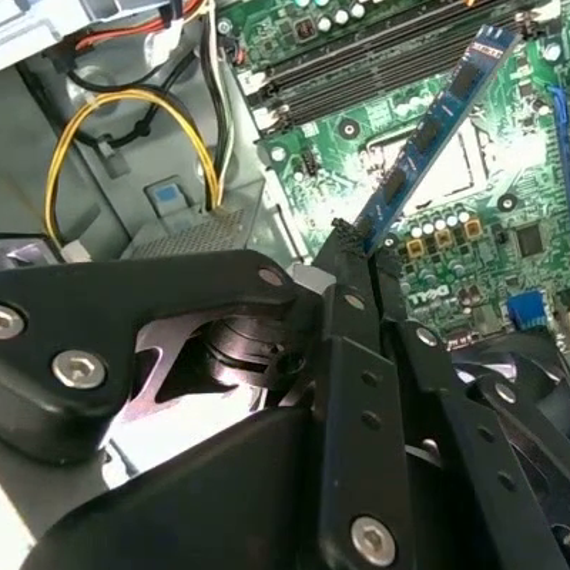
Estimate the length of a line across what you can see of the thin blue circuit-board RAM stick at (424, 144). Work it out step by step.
True size ≈ 6.3 cm
Edge pixels: (364, 234), (503, 28)
Size in pixels = √((503 - 364)² + (234 - 28)²) = 249 px
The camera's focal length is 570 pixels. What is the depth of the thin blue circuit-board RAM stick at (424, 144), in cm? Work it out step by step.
Distance = focal length · true size / size in pixels = 570 · 6.3 / 249 = 14.4 cm
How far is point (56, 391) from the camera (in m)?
0.068
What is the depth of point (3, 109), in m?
0.283
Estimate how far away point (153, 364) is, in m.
0.096
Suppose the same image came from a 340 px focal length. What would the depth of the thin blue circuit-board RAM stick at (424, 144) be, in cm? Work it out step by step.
Distance = focal length · true size / size in pixels = 340 · 6.3 / 249 = 8.6 cm
